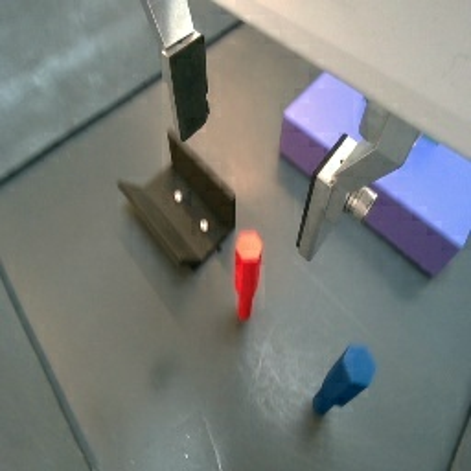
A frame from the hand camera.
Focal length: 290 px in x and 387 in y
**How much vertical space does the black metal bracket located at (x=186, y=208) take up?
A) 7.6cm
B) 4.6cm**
B

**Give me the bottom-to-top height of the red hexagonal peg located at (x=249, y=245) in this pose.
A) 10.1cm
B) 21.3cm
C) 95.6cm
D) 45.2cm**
A

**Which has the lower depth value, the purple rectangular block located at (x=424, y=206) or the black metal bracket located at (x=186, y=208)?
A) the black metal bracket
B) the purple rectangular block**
B

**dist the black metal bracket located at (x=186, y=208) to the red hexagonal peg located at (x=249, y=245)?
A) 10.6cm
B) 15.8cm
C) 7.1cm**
B

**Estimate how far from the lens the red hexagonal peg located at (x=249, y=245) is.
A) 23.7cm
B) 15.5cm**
A

